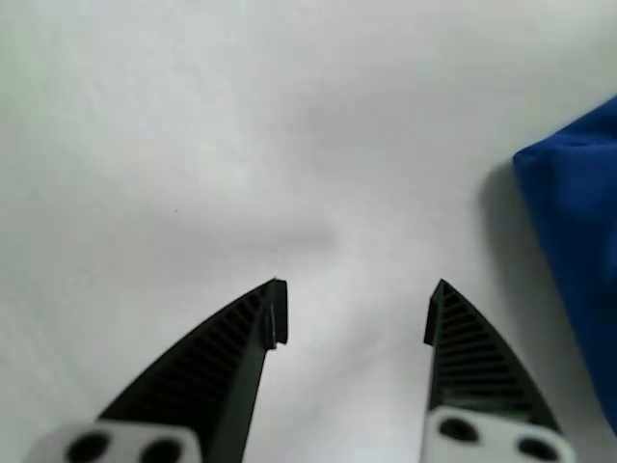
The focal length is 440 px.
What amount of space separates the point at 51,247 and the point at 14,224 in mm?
16

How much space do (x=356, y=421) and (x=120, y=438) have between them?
13.3cm

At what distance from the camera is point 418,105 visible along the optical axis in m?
0.14

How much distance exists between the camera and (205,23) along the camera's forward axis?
0.14 metres

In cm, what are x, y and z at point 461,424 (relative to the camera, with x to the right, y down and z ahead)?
(2.8, 3.5, 7.7)

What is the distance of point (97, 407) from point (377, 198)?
0.14m

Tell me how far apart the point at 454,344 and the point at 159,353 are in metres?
0.12

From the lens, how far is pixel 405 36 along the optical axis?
13.7cm

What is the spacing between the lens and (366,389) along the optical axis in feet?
0.59

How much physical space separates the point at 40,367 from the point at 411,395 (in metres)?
0.15

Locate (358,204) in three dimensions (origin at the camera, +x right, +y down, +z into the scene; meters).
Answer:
(0.021, -0.007, 0.156)

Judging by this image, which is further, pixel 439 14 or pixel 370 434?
pixel 370 434

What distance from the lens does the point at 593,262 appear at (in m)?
0.14

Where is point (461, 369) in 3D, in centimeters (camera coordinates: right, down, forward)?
(3.4, 3.0, 9.1)

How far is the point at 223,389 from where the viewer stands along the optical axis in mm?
89

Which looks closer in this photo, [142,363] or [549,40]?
[549,40]

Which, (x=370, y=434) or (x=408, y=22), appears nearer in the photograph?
(x=408, y=22)

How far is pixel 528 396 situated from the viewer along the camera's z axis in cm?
8.4

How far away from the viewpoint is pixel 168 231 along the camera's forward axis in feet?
0.54

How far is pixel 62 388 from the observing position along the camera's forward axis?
185 millimetres

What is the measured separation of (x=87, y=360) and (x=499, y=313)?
165 mm
